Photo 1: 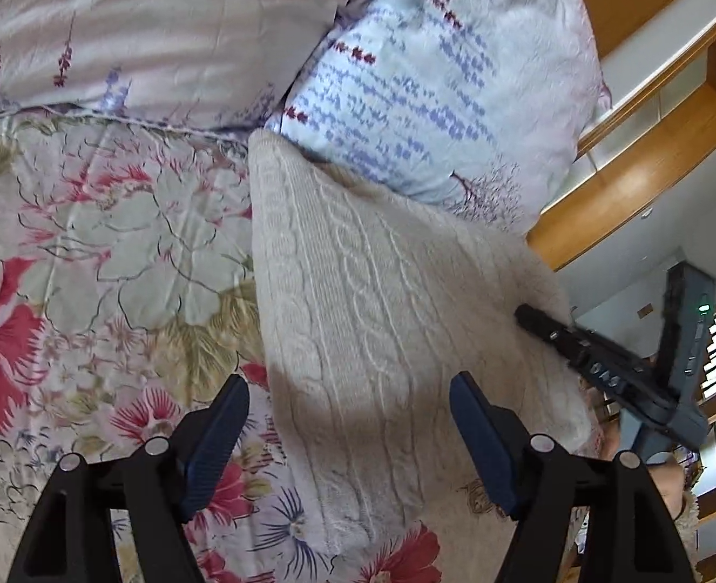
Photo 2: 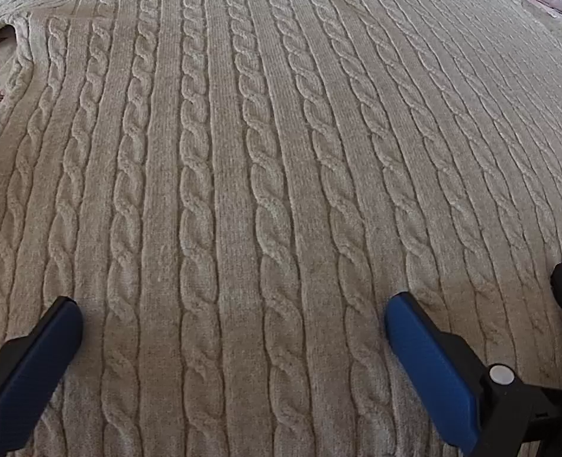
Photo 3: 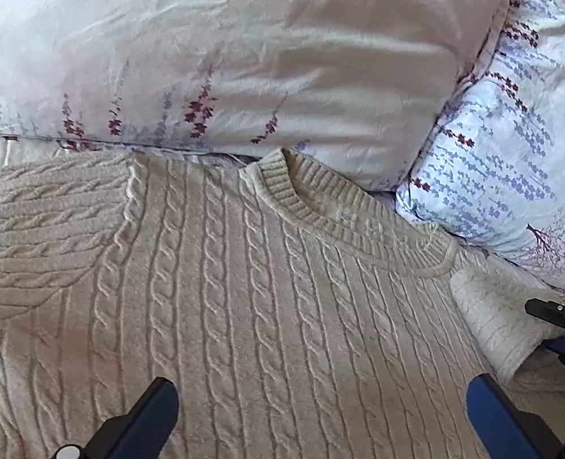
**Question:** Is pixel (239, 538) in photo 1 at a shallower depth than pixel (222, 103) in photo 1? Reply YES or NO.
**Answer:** YES

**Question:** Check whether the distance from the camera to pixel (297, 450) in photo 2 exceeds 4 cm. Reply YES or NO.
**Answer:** YES

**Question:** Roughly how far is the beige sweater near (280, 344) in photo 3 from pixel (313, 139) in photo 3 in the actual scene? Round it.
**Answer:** A string stretched from the beige sweater near (280, 344) in photo 3 to pixel (313, 139) in photo 3 would measure 17 cm.

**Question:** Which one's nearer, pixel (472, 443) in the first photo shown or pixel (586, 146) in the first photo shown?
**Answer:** Between pixel (472, 443) in the first photo shown and pixel (586, 146) in the first photo shown, the one that comes first in depth is pixel (472, 443) in the first photo shown.

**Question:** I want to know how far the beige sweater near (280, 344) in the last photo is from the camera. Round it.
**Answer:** The camera's distance to the beige sweater near (280, 344) in the last photo comes out to 18 cm.

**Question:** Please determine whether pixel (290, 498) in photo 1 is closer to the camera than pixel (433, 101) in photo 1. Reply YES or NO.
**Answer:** YES

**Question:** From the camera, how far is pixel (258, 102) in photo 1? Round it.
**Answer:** Measured from the camera, pixel (258, 102) in photo 1 is 21 cm away.

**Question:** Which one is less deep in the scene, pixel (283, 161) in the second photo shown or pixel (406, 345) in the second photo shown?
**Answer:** Of pixel (283, 161) in the second photo shown and pixel (406, 345) in the second photo shown, the lower depth value goes to pixel (406, 345) in the second photo shown.

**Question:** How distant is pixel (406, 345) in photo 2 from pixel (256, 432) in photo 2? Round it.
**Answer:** The vector from pixel (256, 432) in photo 2 to pixel (406, 345) in photo 2 has a length of 5 cm.

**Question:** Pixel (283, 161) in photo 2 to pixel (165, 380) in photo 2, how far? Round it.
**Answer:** Going straight from pixel (283, 161) in photo 2 to pixel (165, 380) in photo 2 covers 9 cm.

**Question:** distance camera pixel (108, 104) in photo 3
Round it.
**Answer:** From where the picture was taken, pixel (108, 104) in photo 3 is about 22 cm away.

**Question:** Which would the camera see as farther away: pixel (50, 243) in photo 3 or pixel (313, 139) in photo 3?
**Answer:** Comparing how far pixel (50, 243) in photo 3 and pixel (313, 139) in photo 3 are from the camera, the farther is pixel (313, 139) in photo 3.

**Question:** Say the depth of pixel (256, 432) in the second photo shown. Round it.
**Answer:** The depth of pixel (256, 432) in the second photo shown is 9 cm.

